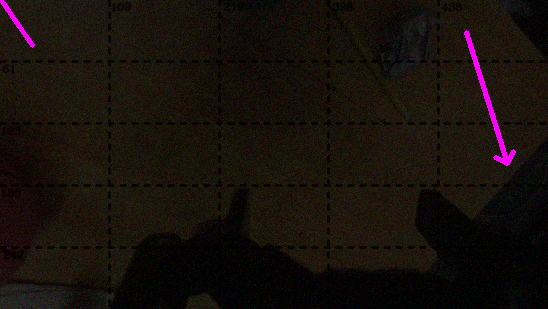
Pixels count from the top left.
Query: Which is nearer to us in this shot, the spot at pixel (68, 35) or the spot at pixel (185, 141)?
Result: The spot at pixel (68, 35).
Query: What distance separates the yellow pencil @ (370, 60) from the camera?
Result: 273 millimetres.
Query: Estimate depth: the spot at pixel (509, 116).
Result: 356 millimetres.
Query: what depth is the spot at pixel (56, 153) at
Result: 243 millimetres.
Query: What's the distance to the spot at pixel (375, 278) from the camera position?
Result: 94 millimetres.
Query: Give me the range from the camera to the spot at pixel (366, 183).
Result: 344 millimetres.
